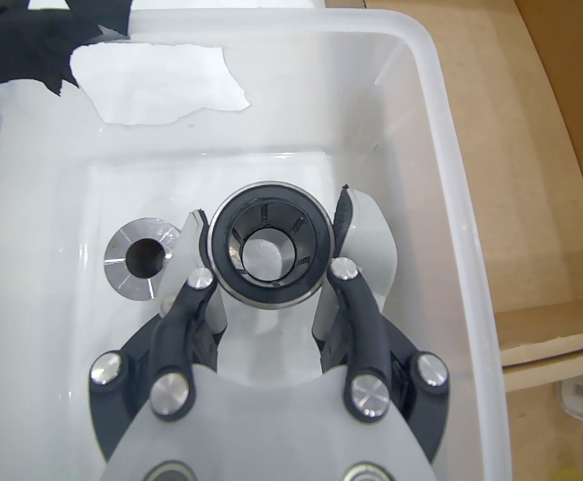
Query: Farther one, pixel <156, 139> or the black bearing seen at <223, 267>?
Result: Pixel <156, 139> is farther.
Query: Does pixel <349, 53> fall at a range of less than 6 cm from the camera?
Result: No.
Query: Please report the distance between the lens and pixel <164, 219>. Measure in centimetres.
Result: The depth is 17.5 cm.
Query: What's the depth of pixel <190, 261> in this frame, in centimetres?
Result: Close to 10.0 cm.
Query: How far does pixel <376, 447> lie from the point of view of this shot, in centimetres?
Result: It's about 5.5 cm away.
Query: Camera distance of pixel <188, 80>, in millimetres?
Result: The depth is 114 mm.
